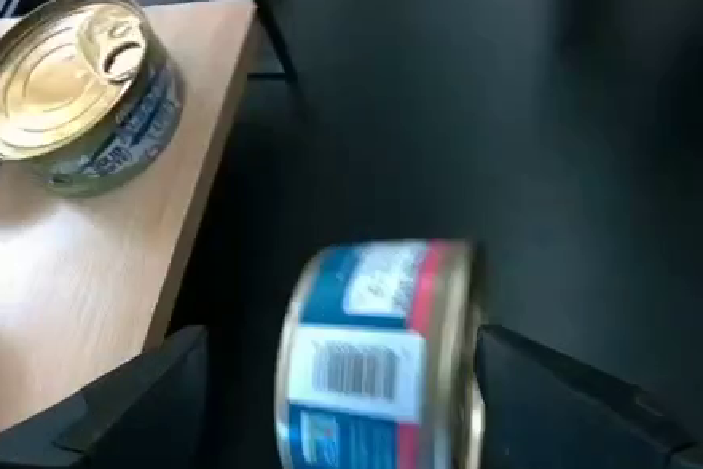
claw tip to the gold lid at (x=62, y=66) distance: 17.2 centimeters
the blue-labelled can at (x=381, y=413) lateral position vs fingertips: Right by 0.8 centimeters
wrist image vertical delta from the gripper's centerline to the blue-labelled can at (x=381, y=413): Down by 1.8 centimeters
range to the blue-labelled can at (x=381, y=413): 11.9 centimeters
